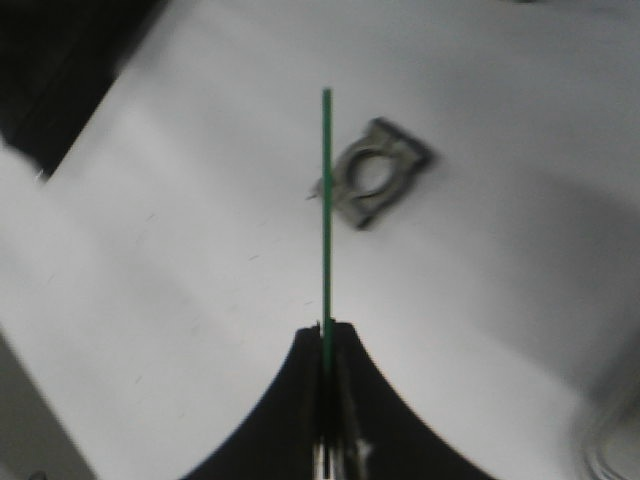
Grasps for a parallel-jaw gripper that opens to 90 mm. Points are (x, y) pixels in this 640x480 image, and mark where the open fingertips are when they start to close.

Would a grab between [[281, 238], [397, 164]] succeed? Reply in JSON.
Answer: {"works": true}

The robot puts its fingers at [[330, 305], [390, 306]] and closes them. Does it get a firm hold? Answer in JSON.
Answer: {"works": false, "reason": "off_balance"}

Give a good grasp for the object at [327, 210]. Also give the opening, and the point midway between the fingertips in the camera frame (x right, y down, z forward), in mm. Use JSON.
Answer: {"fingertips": [[315, 181], [374, 171]], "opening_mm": 32, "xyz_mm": [14, -27, 252]}

